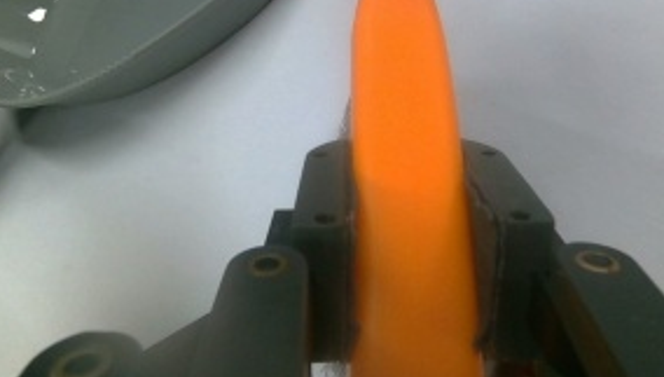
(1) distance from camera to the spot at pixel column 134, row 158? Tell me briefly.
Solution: 8.7 inches from the camera.
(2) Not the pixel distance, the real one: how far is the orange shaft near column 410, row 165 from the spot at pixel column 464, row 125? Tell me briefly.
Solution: About 3.3 inches, straight-line.
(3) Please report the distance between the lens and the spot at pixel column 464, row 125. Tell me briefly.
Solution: Looks like 6.5 inches.
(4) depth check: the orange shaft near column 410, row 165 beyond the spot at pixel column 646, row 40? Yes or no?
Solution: No
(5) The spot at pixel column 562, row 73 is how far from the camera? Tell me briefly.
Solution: Depth: 6.2 inches.
